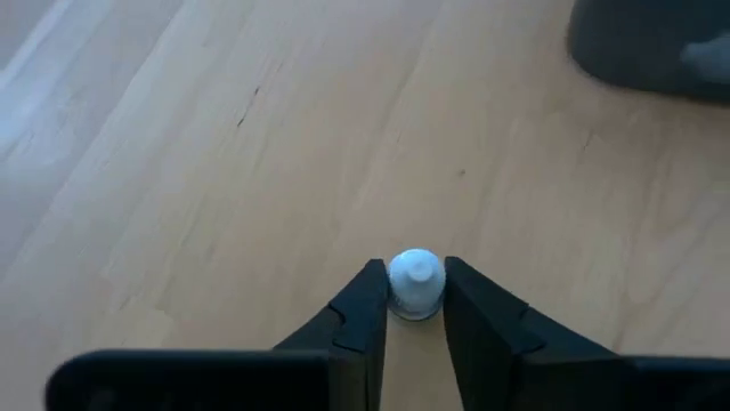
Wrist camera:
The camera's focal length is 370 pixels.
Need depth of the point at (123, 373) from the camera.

Approximately 35 millimeters

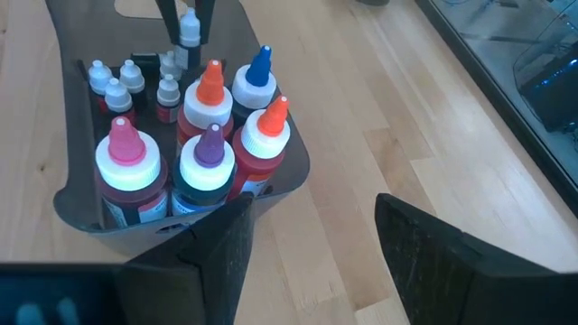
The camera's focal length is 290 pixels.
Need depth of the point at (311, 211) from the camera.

Approximately 271 millimeters

